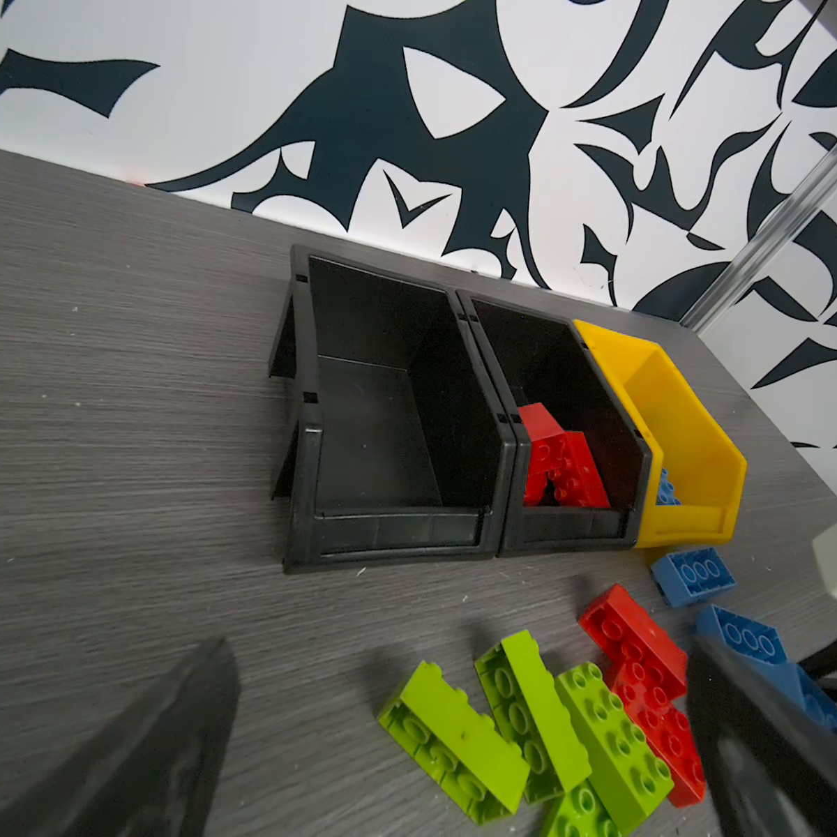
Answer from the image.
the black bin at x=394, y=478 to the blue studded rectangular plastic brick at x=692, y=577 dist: 23 cm
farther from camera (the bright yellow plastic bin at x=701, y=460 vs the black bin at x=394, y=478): the bright yellow plastic bin
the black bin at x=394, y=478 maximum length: 19 cm
